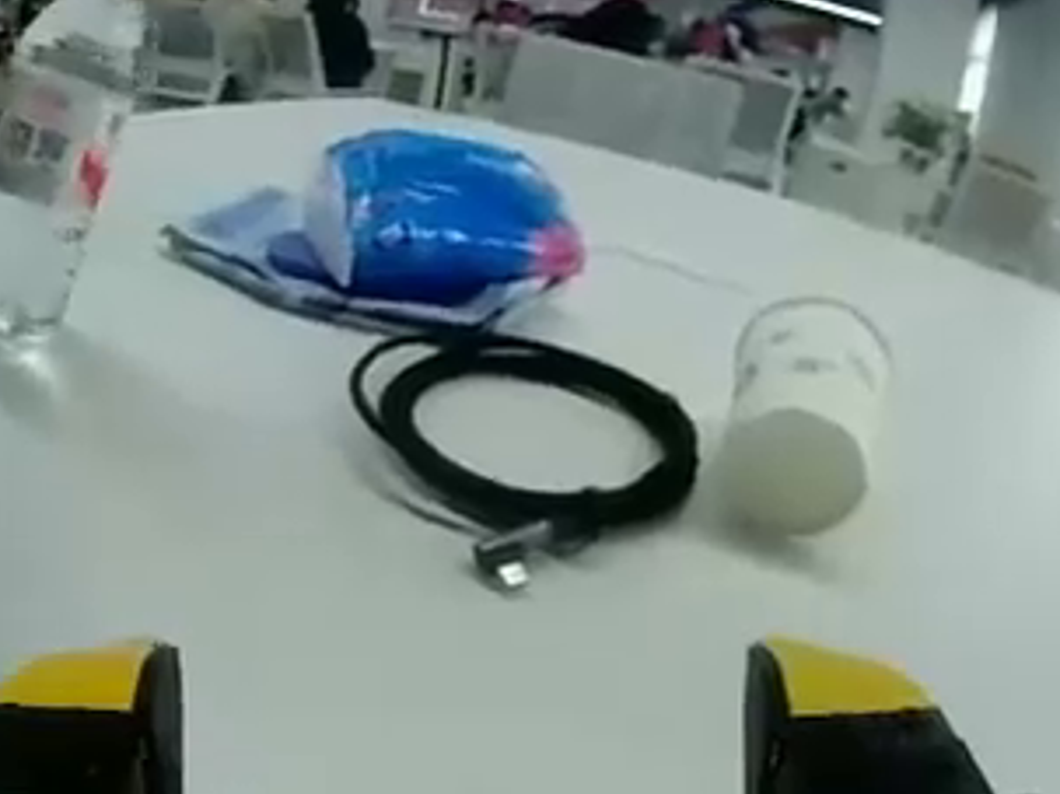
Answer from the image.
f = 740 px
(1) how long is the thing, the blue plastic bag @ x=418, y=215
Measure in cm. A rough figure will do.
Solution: 15 cm
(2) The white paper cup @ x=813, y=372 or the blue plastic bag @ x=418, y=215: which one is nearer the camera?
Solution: The white paper cup
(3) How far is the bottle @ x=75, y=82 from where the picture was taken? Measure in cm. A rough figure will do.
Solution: 25 cm
